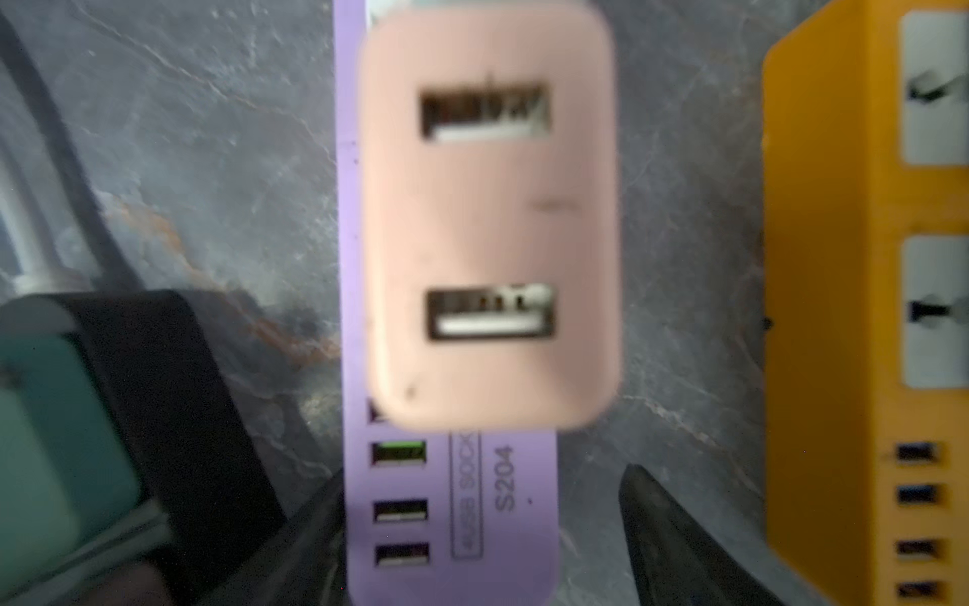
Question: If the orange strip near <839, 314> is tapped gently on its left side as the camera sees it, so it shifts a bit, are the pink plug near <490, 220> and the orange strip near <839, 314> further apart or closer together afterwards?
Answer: further apart

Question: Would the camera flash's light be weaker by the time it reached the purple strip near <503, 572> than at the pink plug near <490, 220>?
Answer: yes

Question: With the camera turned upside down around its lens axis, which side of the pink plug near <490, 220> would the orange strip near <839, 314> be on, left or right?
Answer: left

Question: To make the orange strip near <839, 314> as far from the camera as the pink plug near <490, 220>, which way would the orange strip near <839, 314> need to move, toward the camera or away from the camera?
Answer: toward the camera

